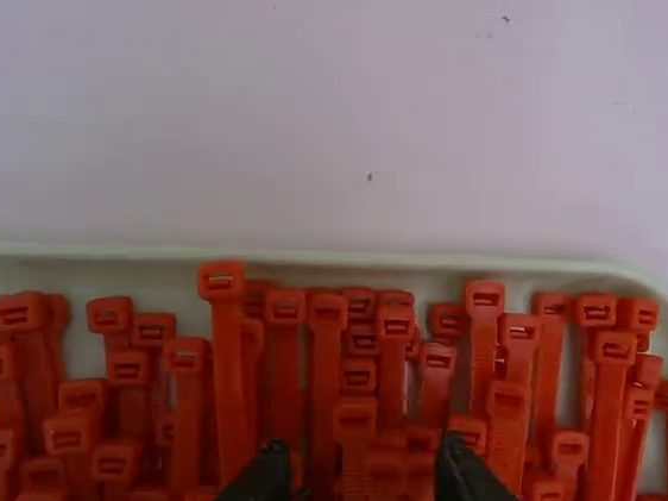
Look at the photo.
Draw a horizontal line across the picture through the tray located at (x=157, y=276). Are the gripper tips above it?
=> No.
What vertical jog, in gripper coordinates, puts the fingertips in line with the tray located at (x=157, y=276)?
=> It's 27 mm up in the gripper's frame.
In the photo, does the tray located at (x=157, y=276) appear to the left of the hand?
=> Yes.
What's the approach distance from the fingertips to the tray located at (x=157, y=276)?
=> 31 mm more.
